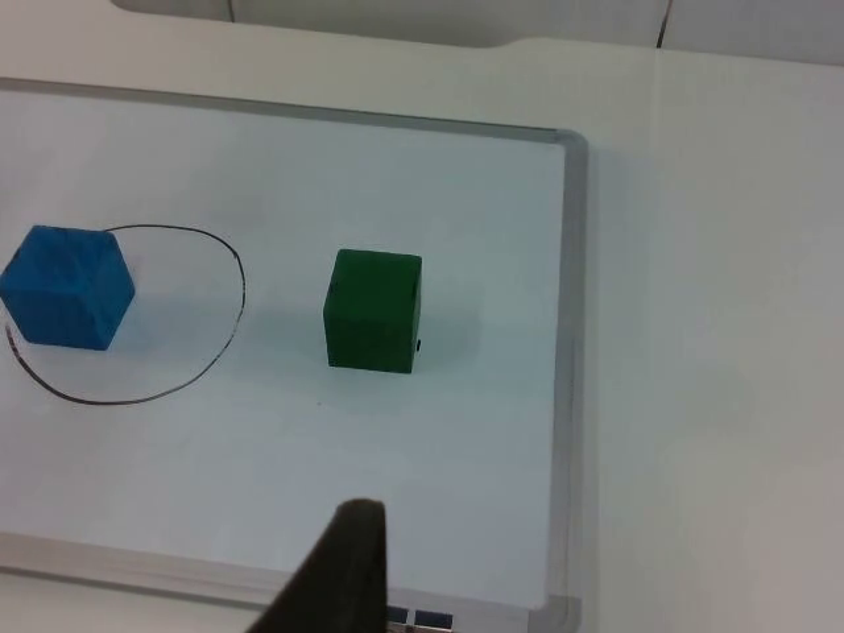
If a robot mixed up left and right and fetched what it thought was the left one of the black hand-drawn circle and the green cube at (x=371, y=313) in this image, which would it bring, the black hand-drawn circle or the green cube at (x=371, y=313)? the green cube
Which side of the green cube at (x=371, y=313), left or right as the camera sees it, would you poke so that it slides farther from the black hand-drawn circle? left
